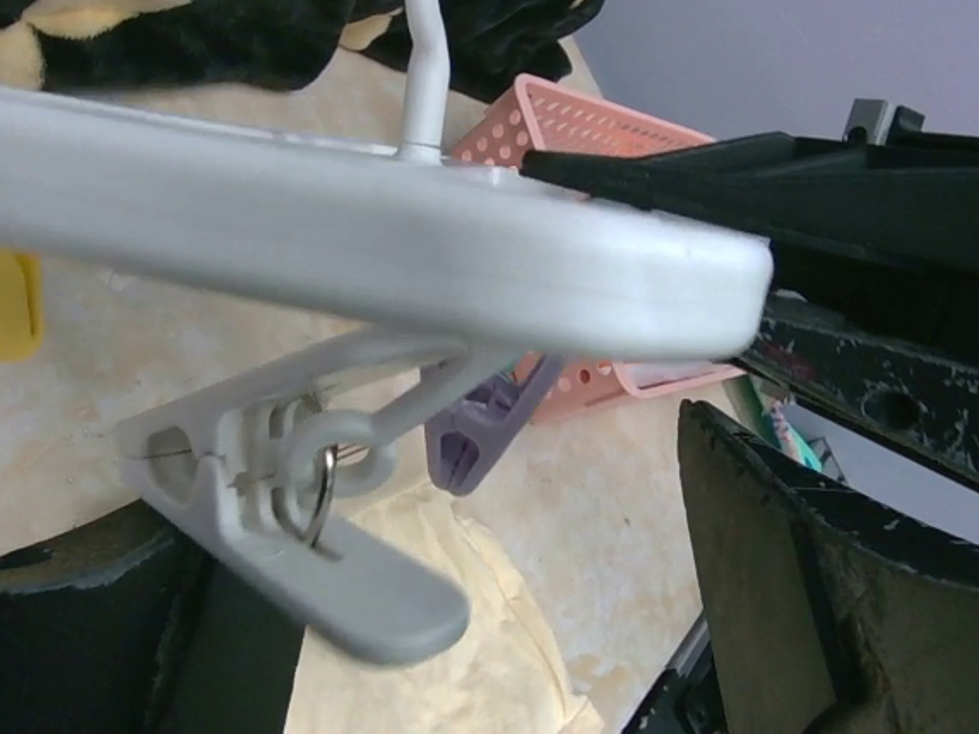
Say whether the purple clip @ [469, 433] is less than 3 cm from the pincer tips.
yes

